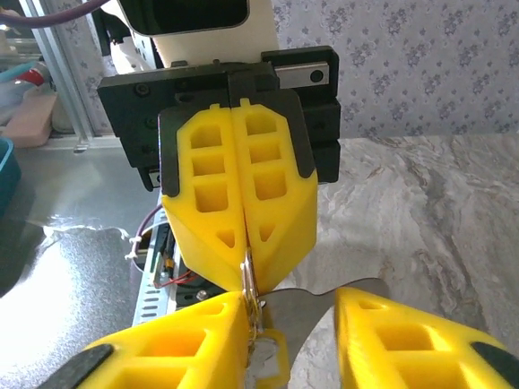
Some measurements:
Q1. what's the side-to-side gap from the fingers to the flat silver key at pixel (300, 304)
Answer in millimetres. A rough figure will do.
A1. right: 3 millimeters

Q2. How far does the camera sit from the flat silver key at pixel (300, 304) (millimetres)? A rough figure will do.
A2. 115 millimeters

